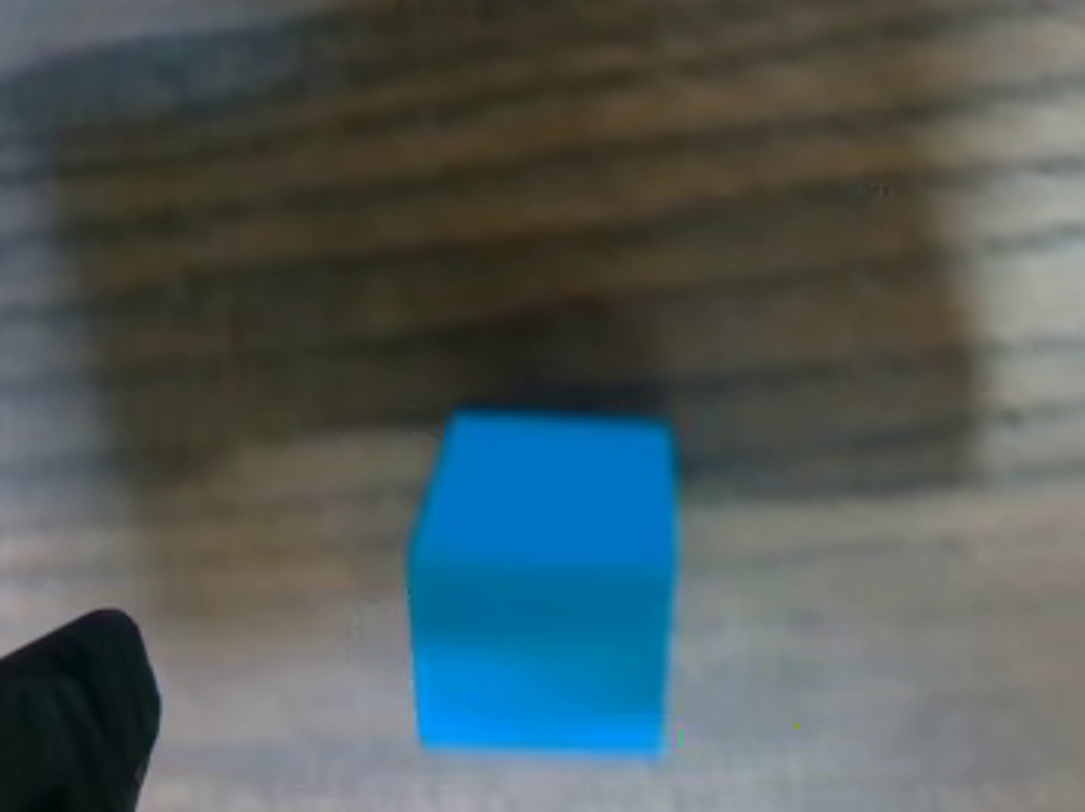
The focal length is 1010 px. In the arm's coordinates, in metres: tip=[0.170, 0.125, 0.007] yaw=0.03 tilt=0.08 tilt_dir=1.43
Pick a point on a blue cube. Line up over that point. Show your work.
Blue cube: pixel (540, 553)
Spot straight below the gripper: (639, 673)
Gap right in the image ~ -0.011 m
Gap up in the image ~ 0.011 m
Image right, in the arm's axes = (cos(yaw), sin(yaw)) = (cos(0.03), sin(0.03)) = (1.000, 0.030)
Image up, in the arm's axes = (-sin(yaw), cos(yaw)) = (-0.030, 1.000)
Move = gap right * image right + gap up * image up = -0.011 * (1.000, 0.030) + 0.011 * (-0.030, 1.000) = (-0.011, 0.011) m
Target = tip + move = (0.170, 0.125) + (-0.011, 0.011) = (0.159, 0.136) m
Distance to move = sqrt((-0.011)**2 + 0.011**2) = 0.016 m
Lined up before the move (within 0.02 m)? 0.016 < 0.02, so yes
